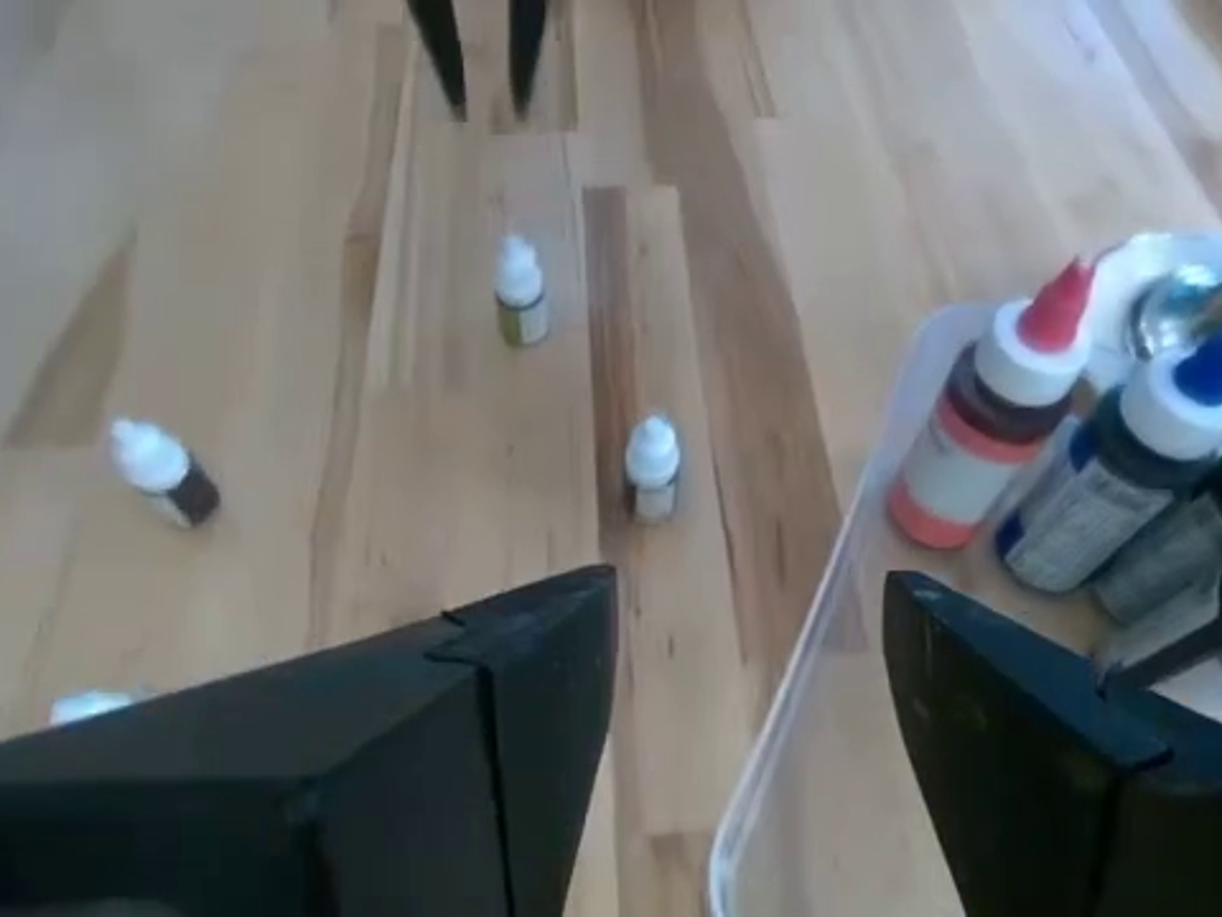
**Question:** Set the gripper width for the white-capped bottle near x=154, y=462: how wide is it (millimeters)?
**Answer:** 19 millimeters

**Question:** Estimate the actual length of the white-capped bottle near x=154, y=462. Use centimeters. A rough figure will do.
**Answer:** 4 centimeters

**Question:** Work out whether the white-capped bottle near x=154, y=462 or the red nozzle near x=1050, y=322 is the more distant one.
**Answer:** the white-capped bottle

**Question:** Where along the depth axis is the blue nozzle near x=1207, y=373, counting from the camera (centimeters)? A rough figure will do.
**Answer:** 21 centimeters

